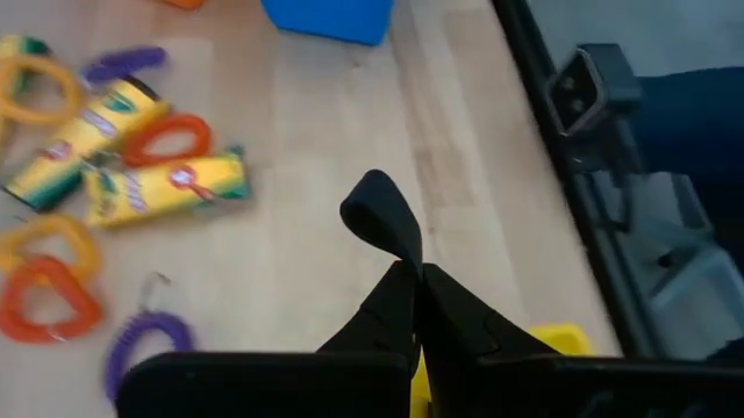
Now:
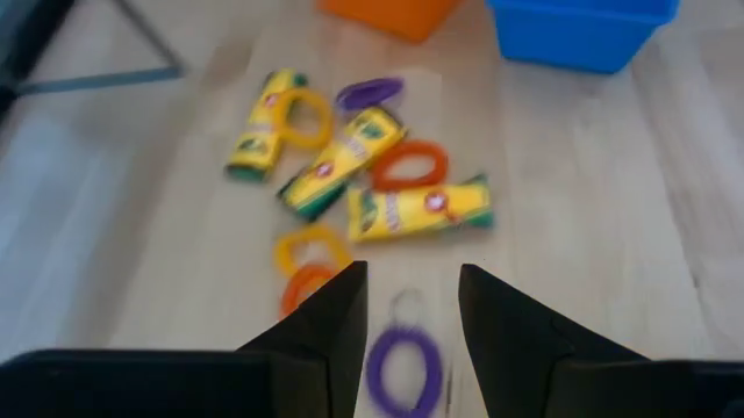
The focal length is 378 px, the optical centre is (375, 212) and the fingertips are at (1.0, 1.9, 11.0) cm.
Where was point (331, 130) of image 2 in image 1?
[76, 105]
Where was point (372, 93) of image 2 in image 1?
[124, 63]
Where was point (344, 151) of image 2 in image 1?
[86, 128]
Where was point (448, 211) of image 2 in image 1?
[197, 186]
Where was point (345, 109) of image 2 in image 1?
[93, 81]
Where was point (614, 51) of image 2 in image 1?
[367, 22]
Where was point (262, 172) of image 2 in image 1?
out of view
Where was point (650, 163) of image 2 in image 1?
[399, 126]
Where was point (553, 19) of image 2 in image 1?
out of view
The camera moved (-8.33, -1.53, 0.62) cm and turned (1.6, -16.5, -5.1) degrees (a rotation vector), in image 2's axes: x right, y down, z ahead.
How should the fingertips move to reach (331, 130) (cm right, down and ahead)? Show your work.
Same point in image 1: (76, 105)
Lens distortion: small
Without the rotation = (76, 105) rotated by (-1.6, 16.5, 5.1) degrees = (233, 114)
Parallax in x = 233 - 331 = -98 px
Pixels from centre = 233 - 375 = -142 px
Depth = (focal length * move right - pixels from centre * move ahead) / parallax = (378 * (-8.33) - (-142) * 0.62) / (-98) = (-3148.74 - (-88.04)) / (-98) = -3060.7 / (-98) = 31.2 cm
Right of the camera = (x - centre x) * depth / focal length = (331 - 375) * 31.2 / 378 = -3.6 cm
Down from the camera = (y - centre y) * depth / focal length = (130 - 212) * 31.2 / 378 = -6.8 cm
From the fingertips = (right, down, depth) - fingertips = (-3.6, -6.8, 31.2) - (1.0, 1.9, 11.0) = (-4.6, -8.7, 20.2) cm
Between the fingers? no
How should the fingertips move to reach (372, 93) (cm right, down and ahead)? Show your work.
Same point in image 1: (124, 63)
Lens distortion: small
Without the rotation = (124, 63) rotated by (-1.6, 16.5, 5.1) degrees = (272, 78)
Parallax in x = 272 - 372 = -100 px
Pixels from centre = 272 - 375 = -103 px
Depth = (focal length * move right - pixels from centre * move ahead) / parallax = (378 * (-8.33) - (-103) * 0.62) / (-100) = (-3148.74 - (-63.86)) / (-100) = -3084.88 / (-100) = 30.8 cm
Right of the camera = (x - centre x) * depth / focal length = (372 - 375) * 30.8 / 378 = -0.2 cm
Down from the camera = (y - centre y) * depth / focal length = (93 - 212) * 30.8 / 378 = -9.7 cm
From the fingertips = (right, down, depth) - fingertips = (-0.2, -9.7, 30.8) - (1.0, 1.9, 11.0) = (-1.2, -11.6, 19.8) cm
Between the fingers? no
